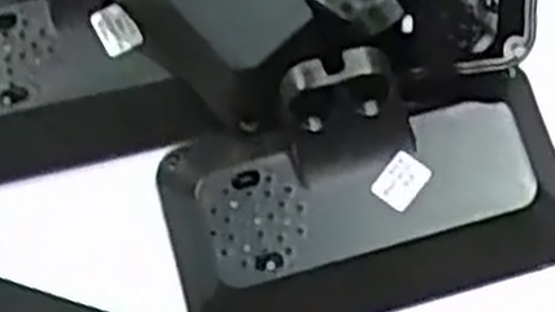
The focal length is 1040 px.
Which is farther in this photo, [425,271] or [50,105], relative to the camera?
[50,105]

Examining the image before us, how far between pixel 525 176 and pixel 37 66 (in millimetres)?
202

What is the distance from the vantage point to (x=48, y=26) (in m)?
0.437

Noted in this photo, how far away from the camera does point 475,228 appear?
39.3cm

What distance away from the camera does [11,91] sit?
0.434 metres

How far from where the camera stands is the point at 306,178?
0.400 m

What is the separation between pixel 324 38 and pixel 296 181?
0.183ft

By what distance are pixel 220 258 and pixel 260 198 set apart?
2.8 centimetres

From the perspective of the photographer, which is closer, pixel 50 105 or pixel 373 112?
pixel 373 112

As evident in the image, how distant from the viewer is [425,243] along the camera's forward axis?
1.293 ft

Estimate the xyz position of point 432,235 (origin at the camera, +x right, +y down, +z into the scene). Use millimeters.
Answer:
(59, 31, 394)

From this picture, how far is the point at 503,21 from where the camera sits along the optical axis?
0.413 metres

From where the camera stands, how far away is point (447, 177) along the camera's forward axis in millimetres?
398

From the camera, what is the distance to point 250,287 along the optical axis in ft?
1.289

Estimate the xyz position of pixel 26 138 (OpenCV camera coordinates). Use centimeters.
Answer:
(-10.3, -0.7, 43.6)

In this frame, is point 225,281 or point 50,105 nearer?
point 225,281

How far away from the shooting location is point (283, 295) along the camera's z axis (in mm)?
394

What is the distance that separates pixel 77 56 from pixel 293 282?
130 millimetres

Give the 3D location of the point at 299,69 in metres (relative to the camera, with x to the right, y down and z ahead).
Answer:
(0.008, -0.032, 0.389)

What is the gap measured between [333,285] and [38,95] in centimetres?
14.5

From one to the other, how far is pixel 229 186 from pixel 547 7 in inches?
7.66
